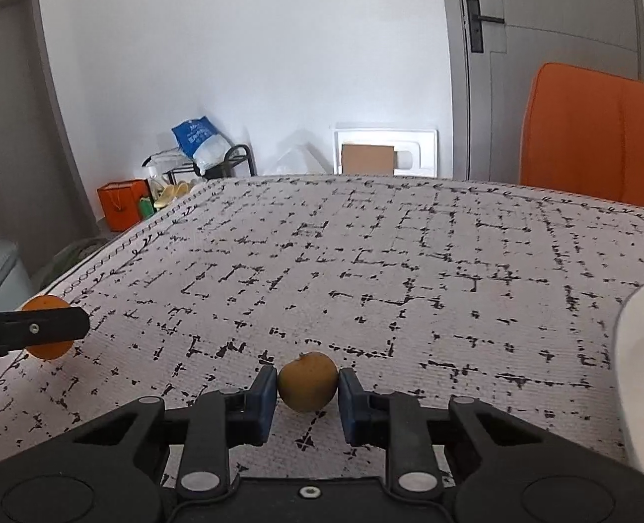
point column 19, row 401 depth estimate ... 174 millimeters
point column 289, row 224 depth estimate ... 339 millimeters
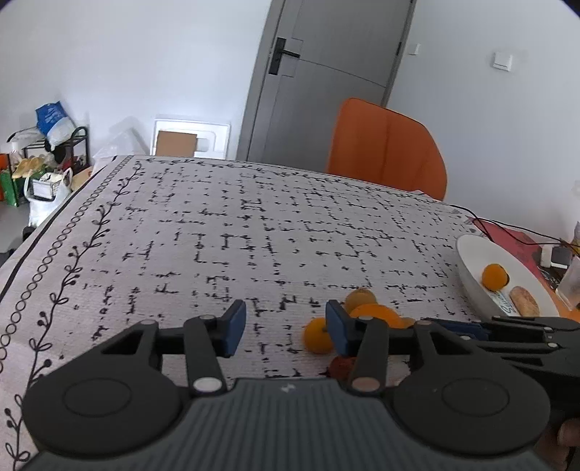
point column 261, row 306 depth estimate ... 191 millimeters
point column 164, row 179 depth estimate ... 324 millimeters
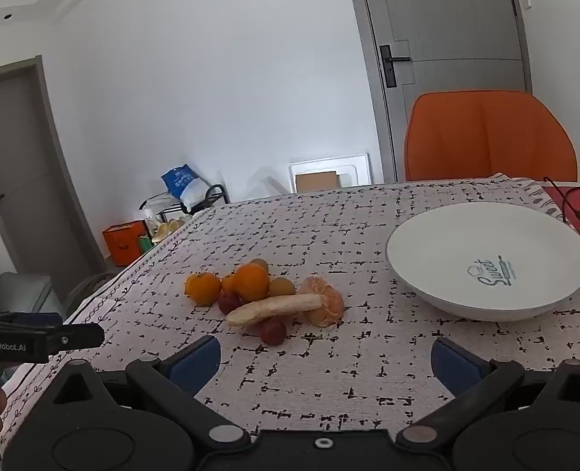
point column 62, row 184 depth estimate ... 2301 millimeters
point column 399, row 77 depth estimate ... 1499 millimeters
